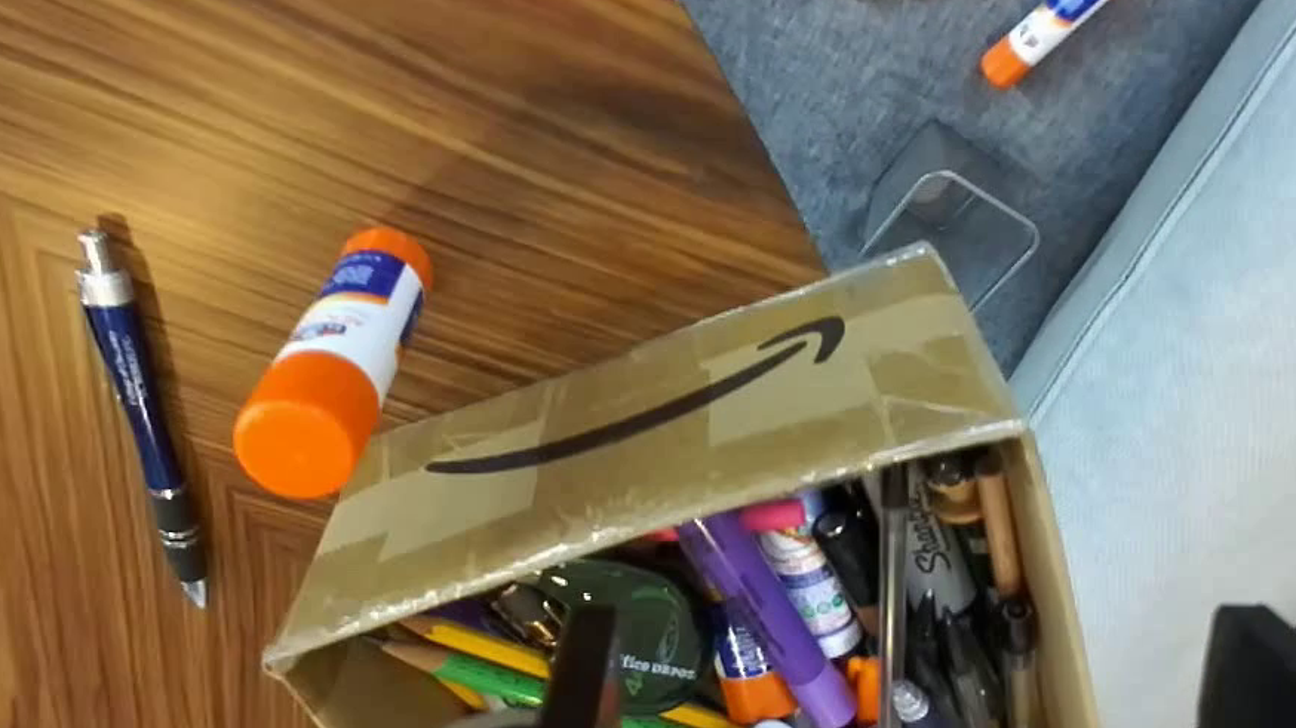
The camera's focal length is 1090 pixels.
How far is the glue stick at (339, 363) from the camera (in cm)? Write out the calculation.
Real span ≈ 2.6 cm
Opposite edges: (292, 334), (386, 393)
Span in pixels = √((386 - 292)² + (393 - 334)²) = 111 px
Distance from the camera = focal length · real span / span in pixels = 1090 · 2.6 / 111 = 25.5 cm
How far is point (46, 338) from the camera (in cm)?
34.2
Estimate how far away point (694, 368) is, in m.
0.316
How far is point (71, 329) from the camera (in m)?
0.340
